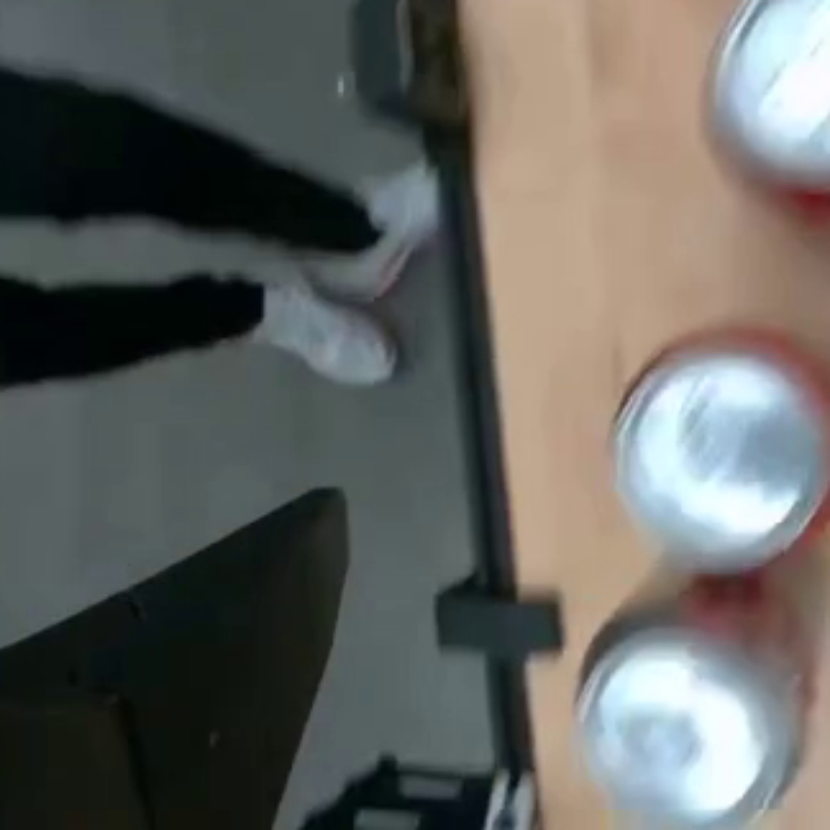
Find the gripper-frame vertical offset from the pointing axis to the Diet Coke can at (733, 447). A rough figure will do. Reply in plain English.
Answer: The gripper should go 3 cm down.
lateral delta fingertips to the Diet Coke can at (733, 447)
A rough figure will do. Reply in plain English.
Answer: 4 cm to the right, approximately.
